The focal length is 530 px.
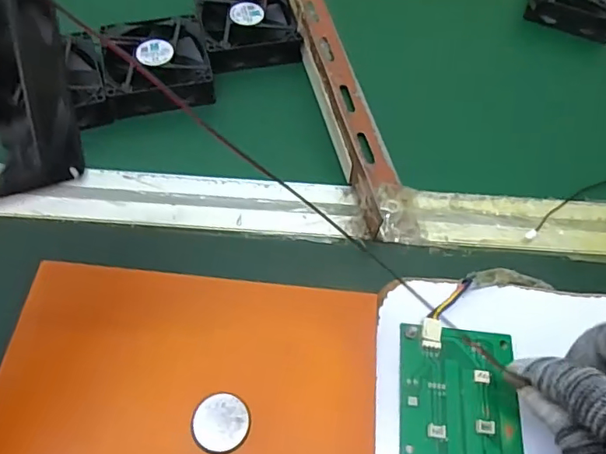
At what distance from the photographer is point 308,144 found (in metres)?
0.448

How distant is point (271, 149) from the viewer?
0.442 meters

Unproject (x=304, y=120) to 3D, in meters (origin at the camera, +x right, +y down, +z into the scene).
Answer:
(0.002, -0.091, 0.447)

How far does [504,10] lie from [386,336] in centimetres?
38.9

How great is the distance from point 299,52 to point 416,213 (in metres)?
0.178

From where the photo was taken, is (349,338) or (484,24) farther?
(484,24)

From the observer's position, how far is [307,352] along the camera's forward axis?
0.989 ft

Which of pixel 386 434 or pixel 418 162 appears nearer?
pixel 386 434

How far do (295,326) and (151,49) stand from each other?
0.817ft

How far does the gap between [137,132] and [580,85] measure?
1.349 ft

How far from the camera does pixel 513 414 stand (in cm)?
29.3

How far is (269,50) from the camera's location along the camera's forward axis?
442 mm

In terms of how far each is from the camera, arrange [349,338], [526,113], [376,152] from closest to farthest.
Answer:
[349,338]
[376,152]
[526,113]

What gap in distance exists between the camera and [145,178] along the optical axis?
37.9 centimetres

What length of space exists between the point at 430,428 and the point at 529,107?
1.219ft

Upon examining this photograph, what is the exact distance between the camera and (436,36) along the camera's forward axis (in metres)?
0.548

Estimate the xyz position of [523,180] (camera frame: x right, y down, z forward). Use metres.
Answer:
(0.226, -0.048, 0.539)

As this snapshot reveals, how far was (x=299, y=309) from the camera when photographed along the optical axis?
1.027ft

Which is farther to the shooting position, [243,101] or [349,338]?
[243,101]

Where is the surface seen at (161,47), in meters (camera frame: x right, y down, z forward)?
(-0.111, -0.142, 0.411)

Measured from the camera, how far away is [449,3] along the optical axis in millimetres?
539

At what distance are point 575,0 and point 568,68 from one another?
0.062m

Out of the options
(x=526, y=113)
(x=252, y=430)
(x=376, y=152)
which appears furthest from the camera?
(x=526, y=113)
